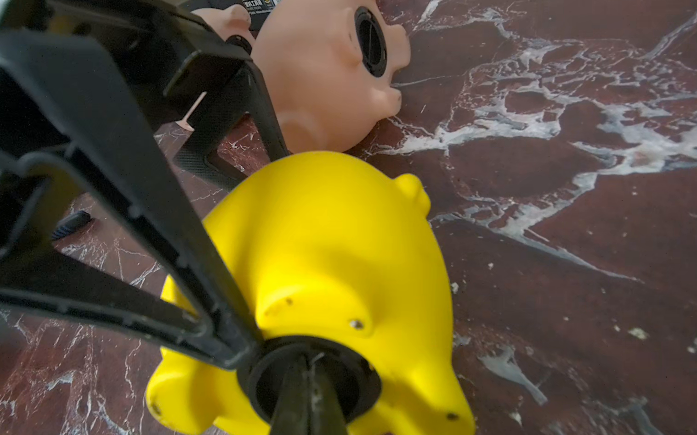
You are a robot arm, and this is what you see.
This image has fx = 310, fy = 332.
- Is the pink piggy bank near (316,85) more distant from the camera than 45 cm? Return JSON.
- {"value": false}
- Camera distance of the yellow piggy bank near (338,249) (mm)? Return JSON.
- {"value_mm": 88}
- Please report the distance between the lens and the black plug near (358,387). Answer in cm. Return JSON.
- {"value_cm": 9.2}
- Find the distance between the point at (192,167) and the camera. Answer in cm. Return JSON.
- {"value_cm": 16.5}
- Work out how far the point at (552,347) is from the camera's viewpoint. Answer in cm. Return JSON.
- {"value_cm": 15.6}
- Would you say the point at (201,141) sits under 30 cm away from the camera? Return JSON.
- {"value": true}
